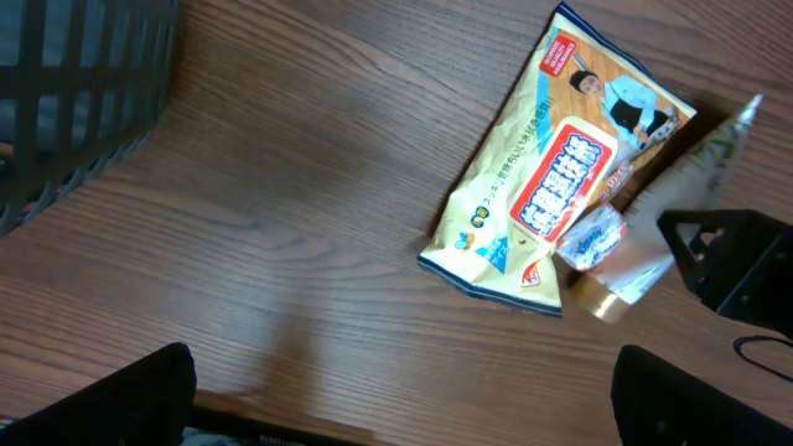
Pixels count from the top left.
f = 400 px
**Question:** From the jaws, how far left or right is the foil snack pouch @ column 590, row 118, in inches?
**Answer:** Maybe 6.1 inches to the right.

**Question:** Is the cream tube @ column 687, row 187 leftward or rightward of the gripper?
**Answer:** Right, no doubt.

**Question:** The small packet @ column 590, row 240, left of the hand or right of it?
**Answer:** Going by the photo, right.

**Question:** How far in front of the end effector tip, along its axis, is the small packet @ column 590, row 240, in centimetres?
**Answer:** That'd be 23.0 centimetres.

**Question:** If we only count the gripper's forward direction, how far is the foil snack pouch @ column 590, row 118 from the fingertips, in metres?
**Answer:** About 0.256 metres.

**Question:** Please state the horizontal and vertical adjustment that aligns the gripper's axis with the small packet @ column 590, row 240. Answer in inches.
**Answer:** Shift 6.4 inches to the right and 3.6 inches down.

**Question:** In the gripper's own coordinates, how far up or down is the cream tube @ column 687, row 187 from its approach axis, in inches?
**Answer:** In the gripper frame, the vertical correction needed to align with the cream tube @ column 687, row 187 is 2.0 inches down.

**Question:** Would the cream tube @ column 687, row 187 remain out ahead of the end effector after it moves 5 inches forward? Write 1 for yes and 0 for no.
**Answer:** 1

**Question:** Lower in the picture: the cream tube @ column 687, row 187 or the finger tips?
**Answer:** In the picture, the finger tips appear lower than the cream tube @ column 687, row 187.

